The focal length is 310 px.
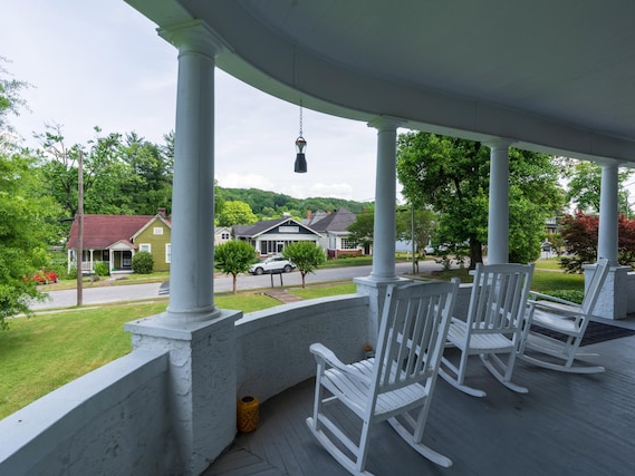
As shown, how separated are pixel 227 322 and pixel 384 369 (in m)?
0.88

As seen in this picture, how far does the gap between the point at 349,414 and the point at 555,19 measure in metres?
2.93

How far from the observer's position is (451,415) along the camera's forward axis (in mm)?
2069

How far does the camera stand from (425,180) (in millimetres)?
8867

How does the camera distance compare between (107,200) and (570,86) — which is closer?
(570,86)

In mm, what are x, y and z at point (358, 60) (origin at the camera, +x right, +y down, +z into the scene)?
(345, -1467, 2527)

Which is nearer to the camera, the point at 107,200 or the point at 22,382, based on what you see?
the point at 22,382

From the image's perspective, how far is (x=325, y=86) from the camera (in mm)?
2553

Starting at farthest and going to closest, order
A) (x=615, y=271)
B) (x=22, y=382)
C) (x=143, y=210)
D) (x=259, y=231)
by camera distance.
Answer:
(x=143, y=210)
(x=259, y=231)
(x=615, y=271)
(x=22, y=382)

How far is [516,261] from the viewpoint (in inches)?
365

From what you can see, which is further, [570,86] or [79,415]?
[570,86]

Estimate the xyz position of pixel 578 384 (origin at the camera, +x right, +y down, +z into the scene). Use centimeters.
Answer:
(220, 123, 252)

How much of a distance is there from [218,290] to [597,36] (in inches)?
371

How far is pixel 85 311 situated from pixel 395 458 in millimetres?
6635

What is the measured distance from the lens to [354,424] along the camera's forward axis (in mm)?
1979

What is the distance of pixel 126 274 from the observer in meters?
11.2

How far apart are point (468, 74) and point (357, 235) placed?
1079 centimetres

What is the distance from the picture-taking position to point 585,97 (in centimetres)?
309

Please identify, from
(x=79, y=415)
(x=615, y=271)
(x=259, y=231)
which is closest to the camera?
(x=79, y=415)

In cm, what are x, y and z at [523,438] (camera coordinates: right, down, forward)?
(125, 122, 181)

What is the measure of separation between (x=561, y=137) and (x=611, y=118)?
0.54 meters

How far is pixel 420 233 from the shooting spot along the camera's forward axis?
38.9ft

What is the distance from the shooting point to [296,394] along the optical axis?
7.73 ft
